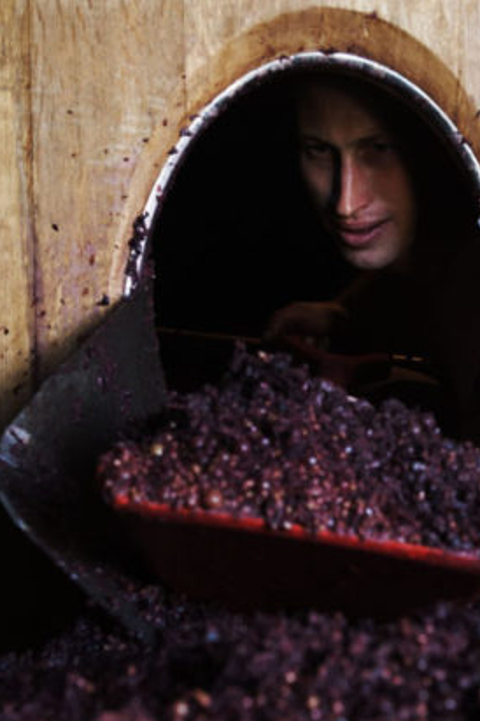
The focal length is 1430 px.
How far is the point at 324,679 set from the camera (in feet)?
4.62

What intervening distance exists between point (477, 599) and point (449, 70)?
2.56 feet

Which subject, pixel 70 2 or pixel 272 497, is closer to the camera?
pixel 272 497

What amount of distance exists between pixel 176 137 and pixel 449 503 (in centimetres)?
69

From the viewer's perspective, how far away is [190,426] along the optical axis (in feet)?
6.20

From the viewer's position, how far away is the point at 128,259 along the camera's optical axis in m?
2.16

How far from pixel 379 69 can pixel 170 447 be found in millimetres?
652

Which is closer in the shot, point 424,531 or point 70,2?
point 424,531

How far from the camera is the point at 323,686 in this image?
140 centimetres

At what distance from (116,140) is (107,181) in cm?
6

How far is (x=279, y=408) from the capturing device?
6.17 ft

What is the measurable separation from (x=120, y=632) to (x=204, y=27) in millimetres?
868

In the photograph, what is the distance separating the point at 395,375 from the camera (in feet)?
9.46

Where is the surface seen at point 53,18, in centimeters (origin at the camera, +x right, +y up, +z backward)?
(-26, 48, -212)

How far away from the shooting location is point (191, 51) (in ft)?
6.91

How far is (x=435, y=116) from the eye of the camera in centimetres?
212

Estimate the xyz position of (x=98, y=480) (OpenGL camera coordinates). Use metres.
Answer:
(-0.18, -0.16, -1.88)

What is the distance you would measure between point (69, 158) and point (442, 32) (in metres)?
0.57

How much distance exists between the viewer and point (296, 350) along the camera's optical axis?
9.32 ft

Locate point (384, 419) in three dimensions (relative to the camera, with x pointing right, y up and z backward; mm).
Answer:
(193, -79, -1913)
